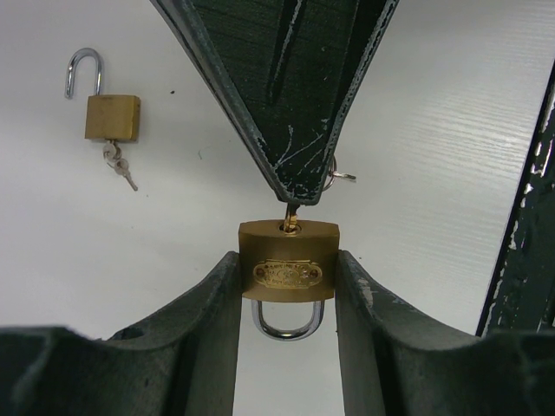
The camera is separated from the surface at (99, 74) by 455 mm.
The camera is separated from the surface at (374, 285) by 104 mm.
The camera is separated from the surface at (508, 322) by 310 mm.
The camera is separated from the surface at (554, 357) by 31 mm.
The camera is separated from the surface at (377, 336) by 69 mm.
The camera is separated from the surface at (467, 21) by 320 mm.
